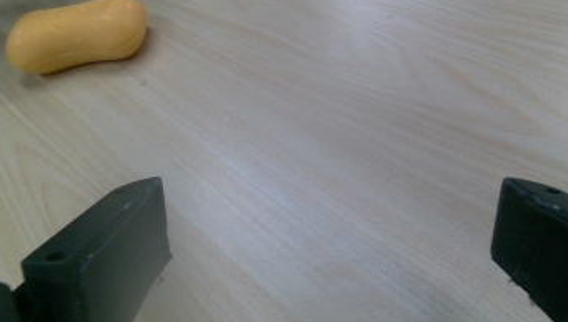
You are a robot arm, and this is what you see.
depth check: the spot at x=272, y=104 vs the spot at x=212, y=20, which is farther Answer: spot at x=212, y=20
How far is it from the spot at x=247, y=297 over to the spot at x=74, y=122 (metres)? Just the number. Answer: 0.153
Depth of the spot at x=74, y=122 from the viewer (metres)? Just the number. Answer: 0.216
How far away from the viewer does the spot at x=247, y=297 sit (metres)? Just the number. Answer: 0.141
